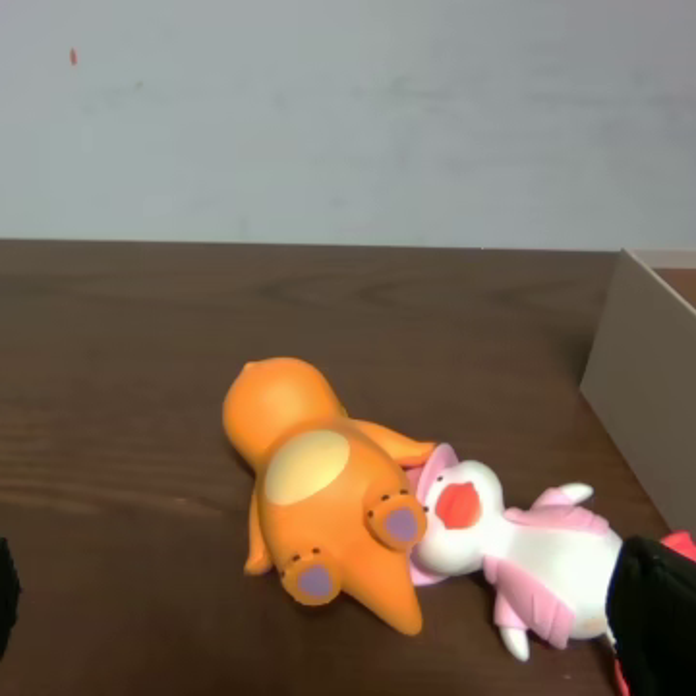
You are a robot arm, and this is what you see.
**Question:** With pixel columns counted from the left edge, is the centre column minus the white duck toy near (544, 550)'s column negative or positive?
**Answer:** Negative

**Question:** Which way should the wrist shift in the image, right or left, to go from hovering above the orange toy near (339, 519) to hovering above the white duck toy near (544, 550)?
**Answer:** Right

